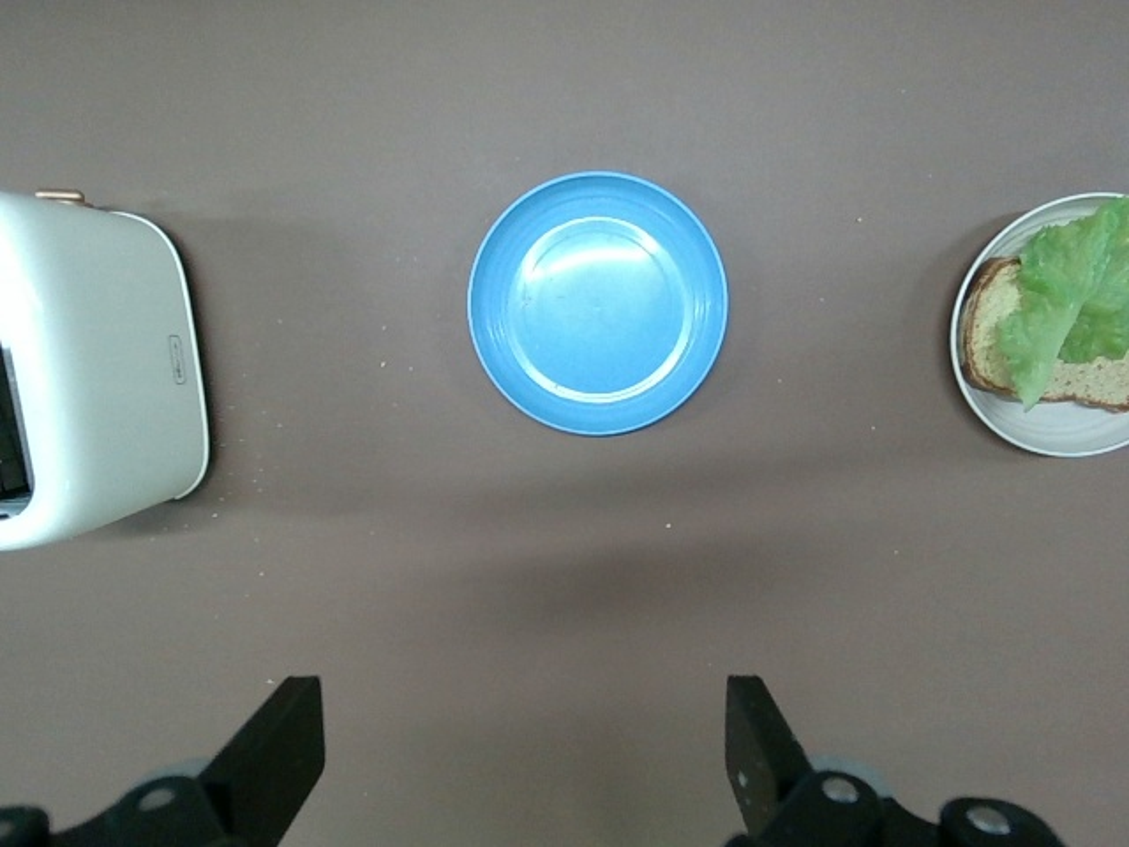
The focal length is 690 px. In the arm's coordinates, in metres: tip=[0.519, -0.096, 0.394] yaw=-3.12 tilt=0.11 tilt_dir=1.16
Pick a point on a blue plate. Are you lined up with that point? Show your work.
Blue plate: at (597, 300)
Going straight down, the gripper lands at: (579, 417)
Offset right in the picture: about 0.015 m
Offset up in the picture: about 0.091 m
Picture right, in the arm's axes = (cos(yaw), sin(yaw)) = (cos(-3.12), sin(-3.12)) = (-1.000, -0.022)
Picture up, in the arm's axes = (-sin(yaw), cos(yaw)) = (0.022, -1.000)
Move = offset right * picture right + offset up * picture up = 0.015 * (-1.000, -0.022) + 0.091 * (0.022, -1.000) = (-0.013, -0.091) m
New position = tip + move = (0.519, -0.096) + (-0.013, -0.091) = (0.506, -0.187) m
Length of the move = sqrt((-0.013)^2 + (-0.091)^2) = 0.092 m
Lined up (within 0.02 m)? 0.092 >= 0.02, so no
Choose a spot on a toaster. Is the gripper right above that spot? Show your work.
Toaster: at (103, 413)
Going straight down, the gripper lands at: (579, 417)
Offset right in the picture: about -0.307 m
Offset up in the picture: about 0.026 m
Picture right, in the arm's axes = (cos(yaw), sin(yaw)) = (cos(-3.12), sin(-3.12)) = (-1.000, -0.022)
Picture up, in the arm's axes = (-sin(yaw), cos(yaw)) = (0.022, -1.000)
Move = offset right * picture right + offset up * picture up = -0.307 * (-1.000, -0.022) + 0.026 * (0.022, -1.000) = (0.308, -0.019) m
New position = tip + move = (0.519, -0.096) + (0.308, -0.019) = (0.827, -0.115) m
Length of the move = sqrt(0.308^2 + (-0.019)^2) = 0.309 m
Lined up (within 0.02 m)? 0.309 >= 0.02, so no
